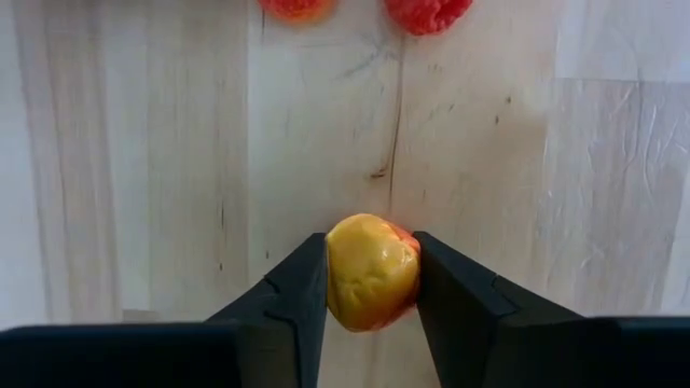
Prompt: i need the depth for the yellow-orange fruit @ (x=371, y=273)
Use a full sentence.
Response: The yellow-orange fruit @ (x=371, y=273) sits 9.2 cm from the camera.

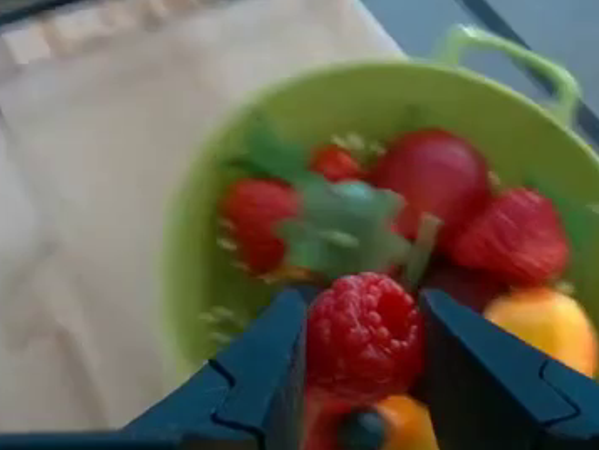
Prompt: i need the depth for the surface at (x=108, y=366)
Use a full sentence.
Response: The surface at (x=108, y=366) sits 34.9 cm from the camera.

